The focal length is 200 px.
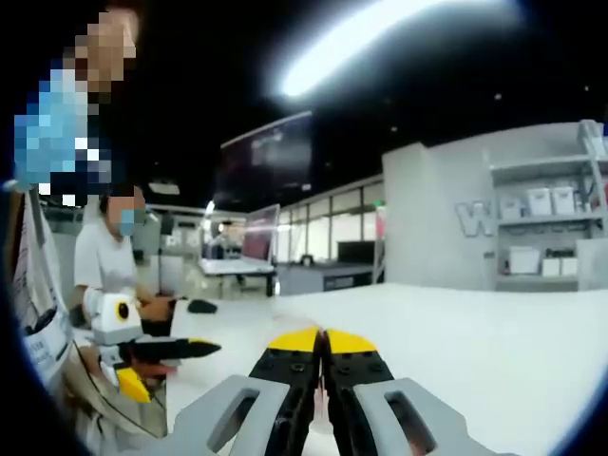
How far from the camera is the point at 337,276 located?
8.221 ft

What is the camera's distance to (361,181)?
4.112 metres

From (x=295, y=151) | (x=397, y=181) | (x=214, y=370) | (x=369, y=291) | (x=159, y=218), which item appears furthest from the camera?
(x=159, y=218)

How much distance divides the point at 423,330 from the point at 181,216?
19.906ft

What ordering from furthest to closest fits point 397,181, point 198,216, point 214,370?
point 198,216 → point 397,181 → point 214,370

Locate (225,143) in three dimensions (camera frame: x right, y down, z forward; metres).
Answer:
(-0.510, -0.518, 0.958)

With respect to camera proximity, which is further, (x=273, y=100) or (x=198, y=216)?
(x=198, y=216)

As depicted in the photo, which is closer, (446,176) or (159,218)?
(446,176)

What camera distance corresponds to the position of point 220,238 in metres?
5.068

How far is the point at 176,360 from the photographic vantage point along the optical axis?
0.189 m

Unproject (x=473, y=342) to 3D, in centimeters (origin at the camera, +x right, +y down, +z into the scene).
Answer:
(35.1, 23.8, 30.0)

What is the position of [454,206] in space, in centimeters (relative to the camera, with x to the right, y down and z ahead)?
(186.6, -40.4, 224.7)

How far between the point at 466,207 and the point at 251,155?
2628mm

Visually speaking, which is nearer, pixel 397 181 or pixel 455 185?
pixel 455 185

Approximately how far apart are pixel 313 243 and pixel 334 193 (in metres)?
1.379

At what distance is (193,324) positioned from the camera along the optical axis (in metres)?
0.407

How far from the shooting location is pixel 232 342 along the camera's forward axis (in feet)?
1.170

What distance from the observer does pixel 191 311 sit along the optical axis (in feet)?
1.586

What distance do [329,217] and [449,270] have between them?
124.05 inches

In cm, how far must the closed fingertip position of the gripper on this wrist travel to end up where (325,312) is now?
56.1

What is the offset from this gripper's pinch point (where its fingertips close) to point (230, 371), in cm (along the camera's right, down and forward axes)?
(-15.0, 16.3, 12.0)

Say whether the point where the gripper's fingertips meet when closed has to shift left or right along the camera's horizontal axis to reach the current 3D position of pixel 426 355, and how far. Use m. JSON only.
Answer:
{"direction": "right", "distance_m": 0.203}

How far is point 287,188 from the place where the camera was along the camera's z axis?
751 millimetres

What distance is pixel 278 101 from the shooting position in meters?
2.077

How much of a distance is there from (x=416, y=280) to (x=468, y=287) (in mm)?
781

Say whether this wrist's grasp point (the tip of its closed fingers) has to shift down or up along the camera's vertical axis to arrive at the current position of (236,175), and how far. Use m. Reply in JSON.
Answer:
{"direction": "up", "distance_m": 0.352}

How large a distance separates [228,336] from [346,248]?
365.4 cm
